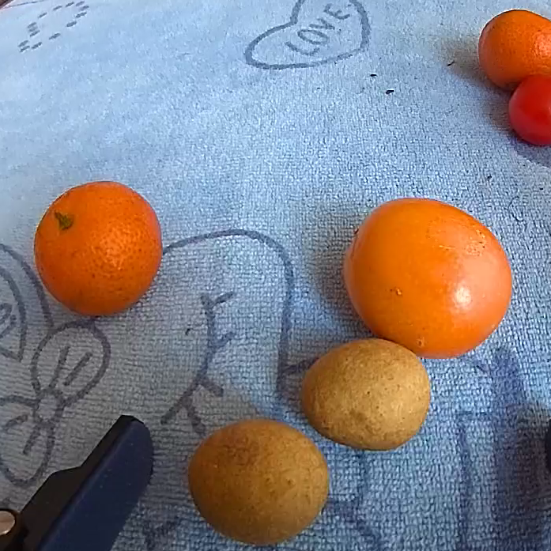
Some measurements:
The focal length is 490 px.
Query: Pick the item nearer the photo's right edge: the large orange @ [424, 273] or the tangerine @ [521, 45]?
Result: the tangerine
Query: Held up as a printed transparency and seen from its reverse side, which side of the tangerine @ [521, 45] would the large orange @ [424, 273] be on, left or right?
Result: right
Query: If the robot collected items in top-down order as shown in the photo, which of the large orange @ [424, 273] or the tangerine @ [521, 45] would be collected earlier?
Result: the tangerine
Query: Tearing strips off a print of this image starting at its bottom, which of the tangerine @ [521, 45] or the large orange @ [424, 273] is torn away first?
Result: the large orange
